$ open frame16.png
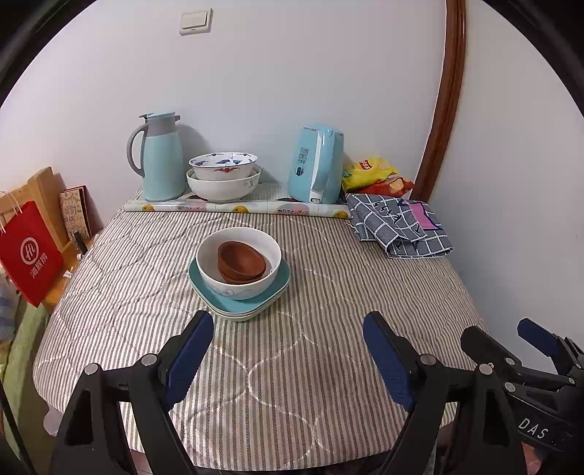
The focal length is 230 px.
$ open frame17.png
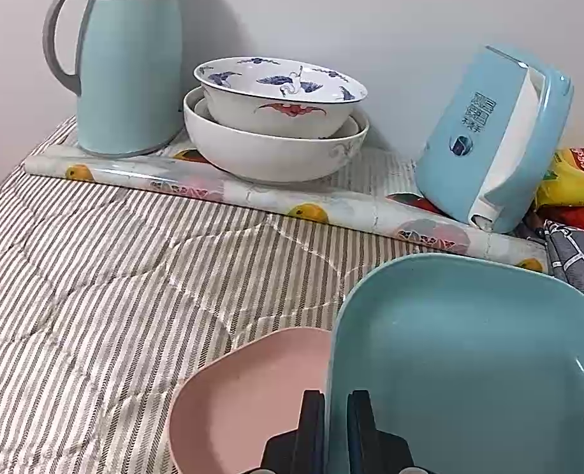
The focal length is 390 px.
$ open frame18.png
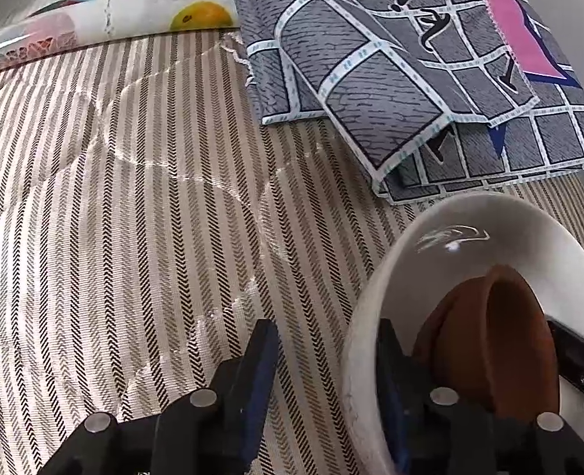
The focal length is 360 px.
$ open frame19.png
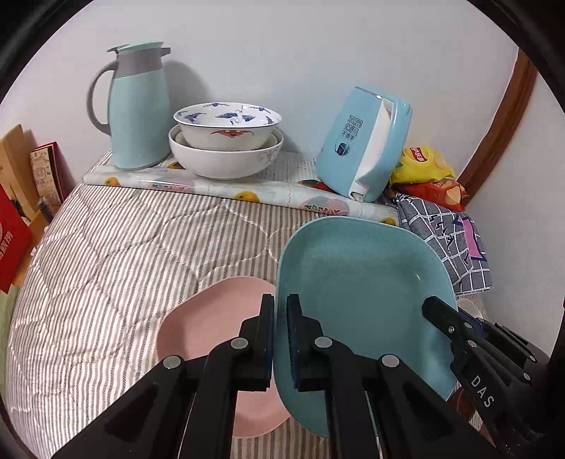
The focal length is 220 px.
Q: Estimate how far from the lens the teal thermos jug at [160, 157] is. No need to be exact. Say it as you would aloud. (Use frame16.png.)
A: forty-six centimetres
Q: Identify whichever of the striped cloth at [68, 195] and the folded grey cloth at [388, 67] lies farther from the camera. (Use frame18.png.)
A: the striped cloth
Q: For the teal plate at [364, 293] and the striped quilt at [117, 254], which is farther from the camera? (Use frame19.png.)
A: the striped quilt
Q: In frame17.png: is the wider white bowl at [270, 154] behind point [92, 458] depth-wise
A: yes
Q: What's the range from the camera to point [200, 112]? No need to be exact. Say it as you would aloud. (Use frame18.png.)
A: eighteen centimetres
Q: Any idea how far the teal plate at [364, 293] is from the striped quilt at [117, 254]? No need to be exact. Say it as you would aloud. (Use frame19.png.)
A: twenty-nine centimetres
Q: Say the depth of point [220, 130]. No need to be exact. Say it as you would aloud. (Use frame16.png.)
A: fifty-six centimetres
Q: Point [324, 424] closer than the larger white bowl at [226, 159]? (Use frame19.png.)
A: yes
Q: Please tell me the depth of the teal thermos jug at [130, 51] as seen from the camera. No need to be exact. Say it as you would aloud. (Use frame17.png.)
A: thirty-five centimetres
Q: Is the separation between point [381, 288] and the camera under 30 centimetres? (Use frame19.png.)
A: yes
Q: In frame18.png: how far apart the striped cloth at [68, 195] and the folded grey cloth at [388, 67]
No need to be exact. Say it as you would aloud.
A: fifteen centimetres
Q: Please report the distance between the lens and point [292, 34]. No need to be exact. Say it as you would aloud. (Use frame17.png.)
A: forty-five centimetres
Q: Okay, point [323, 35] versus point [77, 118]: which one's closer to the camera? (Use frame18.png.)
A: point [323, 35]
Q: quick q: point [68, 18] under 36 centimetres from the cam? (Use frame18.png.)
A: yes
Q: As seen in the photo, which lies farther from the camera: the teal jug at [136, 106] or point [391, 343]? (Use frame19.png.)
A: the teal jug at [136, 106]
